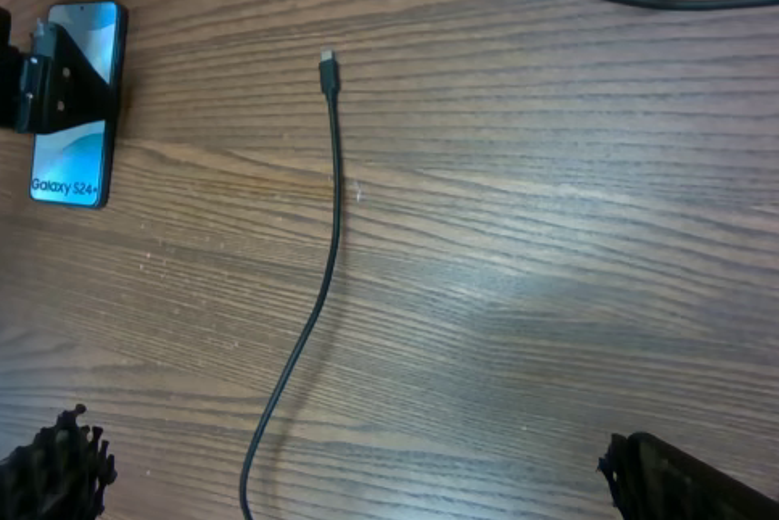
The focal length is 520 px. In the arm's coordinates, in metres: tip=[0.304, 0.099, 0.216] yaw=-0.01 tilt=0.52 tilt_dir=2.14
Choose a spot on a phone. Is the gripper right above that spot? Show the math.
Phone: at (73, 155)
Where the gripper would land: (483, 326)
Error right in the image ≈ -0.311 m
Error up in the image ≈ 0.120 m
Image right, in the arm's axes = (cos(yaw), sin(yaw)) = (cos(-0.01), sin(-0.01)) = (1.000, -0.010)
Image up, in the arm's axes = (-sin(yaw), cos(yaw)) = (0.010, 1.000)
Move = error right × image right + error up × image up = -0.311 × (1.000, -0.010) + 0.120 × (0.010, 1.000) = (-0.310, 0.123) m
Goal = tip + move = (0.304, 0.099) + (-0.310, 0.123) = (-0.006, 0.222) m
Distance to move = √((-0.310)² + 0.123²) = 0.334 m
Lined up (within 0.02 m)? 0.334 ≥ 0.02, so no
